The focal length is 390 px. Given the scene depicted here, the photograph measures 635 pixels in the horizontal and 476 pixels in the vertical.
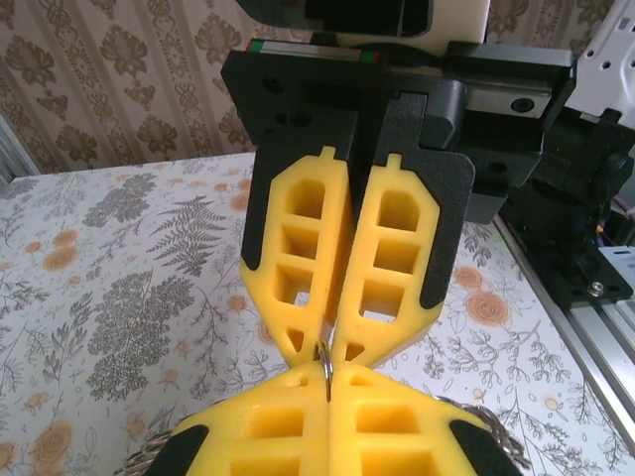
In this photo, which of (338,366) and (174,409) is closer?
(338,366)

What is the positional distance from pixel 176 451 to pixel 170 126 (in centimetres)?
67.5

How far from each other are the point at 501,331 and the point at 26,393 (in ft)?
1.427

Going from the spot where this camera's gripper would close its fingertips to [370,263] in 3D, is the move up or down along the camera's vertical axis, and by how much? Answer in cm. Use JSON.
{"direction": "up", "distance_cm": 2.8}

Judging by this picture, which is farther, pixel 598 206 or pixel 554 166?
pixel 598 206

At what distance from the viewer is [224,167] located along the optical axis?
604 millimetres

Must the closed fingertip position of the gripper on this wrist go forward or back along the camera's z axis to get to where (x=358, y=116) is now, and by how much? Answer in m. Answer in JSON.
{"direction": "forward", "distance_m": 0.018}

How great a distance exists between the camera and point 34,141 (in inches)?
25.84

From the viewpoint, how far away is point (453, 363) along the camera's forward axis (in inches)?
13.09

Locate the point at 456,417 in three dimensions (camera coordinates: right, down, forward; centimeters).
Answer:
(2.3, 3.0, 6.5)

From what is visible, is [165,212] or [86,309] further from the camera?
[165,212]

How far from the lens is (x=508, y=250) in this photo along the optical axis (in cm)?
42.4

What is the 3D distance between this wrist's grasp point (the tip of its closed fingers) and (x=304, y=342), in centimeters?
1.3

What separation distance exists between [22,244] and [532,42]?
79.6cm

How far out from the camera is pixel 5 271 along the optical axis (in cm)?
46.8

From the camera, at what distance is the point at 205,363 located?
0.353 metres

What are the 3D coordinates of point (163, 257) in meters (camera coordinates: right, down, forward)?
(-0.189, 0.022, 0.463)

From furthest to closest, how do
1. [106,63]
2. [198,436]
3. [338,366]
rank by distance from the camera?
[106,63] → [338,366] → [198,436]

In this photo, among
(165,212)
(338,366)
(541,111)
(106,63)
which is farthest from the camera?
(106,63)

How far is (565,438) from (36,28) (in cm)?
77.9

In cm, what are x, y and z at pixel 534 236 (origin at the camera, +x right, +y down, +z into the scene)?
(23.1, -0.2, 41.5)

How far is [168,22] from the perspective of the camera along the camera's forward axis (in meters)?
0.546

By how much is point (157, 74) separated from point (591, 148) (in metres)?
0.580

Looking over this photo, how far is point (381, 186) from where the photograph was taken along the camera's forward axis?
10.1 cm

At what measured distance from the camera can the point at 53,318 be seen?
406 mm

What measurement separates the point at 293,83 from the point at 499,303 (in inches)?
13.27

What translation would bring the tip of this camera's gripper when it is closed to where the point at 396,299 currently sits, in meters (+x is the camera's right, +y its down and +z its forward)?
(0.019, -0.018, 0.012)
